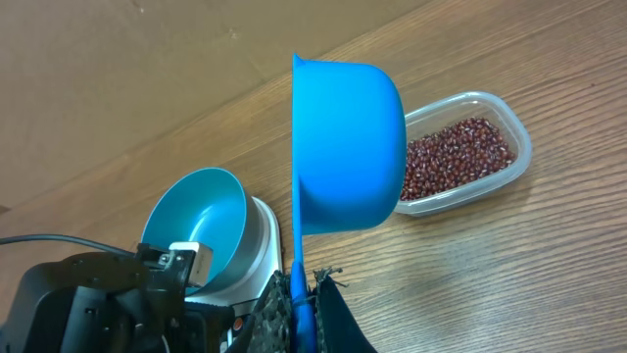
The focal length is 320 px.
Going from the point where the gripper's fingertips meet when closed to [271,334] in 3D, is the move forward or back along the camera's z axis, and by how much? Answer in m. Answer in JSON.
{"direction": "back", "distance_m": 0.035}

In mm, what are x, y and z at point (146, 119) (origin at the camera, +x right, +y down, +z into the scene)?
(-353, -120, 679)

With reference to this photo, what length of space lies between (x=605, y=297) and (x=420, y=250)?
162 mm

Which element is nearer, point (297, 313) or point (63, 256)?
point (297, 313)

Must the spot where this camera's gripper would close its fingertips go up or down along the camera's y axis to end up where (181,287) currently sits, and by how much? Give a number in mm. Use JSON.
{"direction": "down", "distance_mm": 69}

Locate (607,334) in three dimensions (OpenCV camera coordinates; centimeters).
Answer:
(25.4, 13.7, 27.0)

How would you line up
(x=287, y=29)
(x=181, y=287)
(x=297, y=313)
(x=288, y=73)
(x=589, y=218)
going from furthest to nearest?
(x=288, y=73)
(x=287, y=29)
(x=589, y=218)
(x=181, y=287)
(x=297, y=313)

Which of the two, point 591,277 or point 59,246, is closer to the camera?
point 591,277

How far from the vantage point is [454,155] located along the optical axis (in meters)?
0.353

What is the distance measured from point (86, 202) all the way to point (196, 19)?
1.605 ft

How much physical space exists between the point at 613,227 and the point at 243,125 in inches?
21.32

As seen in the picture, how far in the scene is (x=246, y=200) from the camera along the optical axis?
37.3 cm

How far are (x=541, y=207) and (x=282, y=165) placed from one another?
348mm

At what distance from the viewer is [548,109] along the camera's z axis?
382 mm

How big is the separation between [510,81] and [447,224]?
0.217 metres

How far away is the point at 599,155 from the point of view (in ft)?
1.103

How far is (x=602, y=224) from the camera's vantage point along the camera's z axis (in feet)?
1.008

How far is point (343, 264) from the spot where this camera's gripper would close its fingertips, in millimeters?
315

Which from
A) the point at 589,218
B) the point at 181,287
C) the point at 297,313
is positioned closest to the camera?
the point at 297,313

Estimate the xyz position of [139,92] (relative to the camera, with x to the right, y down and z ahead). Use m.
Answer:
(-0.340, -0.163, 0.626)

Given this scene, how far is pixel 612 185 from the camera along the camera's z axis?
1.045 ft

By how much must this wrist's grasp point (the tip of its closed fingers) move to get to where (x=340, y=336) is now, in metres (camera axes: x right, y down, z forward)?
(0.006, -0.005, -0.036)

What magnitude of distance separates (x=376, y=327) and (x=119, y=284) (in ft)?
0.852

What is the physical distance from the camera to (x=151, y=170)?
669 millimetres

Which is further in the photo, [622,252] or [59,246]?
[59,246]

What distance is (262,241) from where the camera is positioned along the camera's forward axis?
41.8cm

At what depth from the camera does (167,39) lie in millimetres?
550
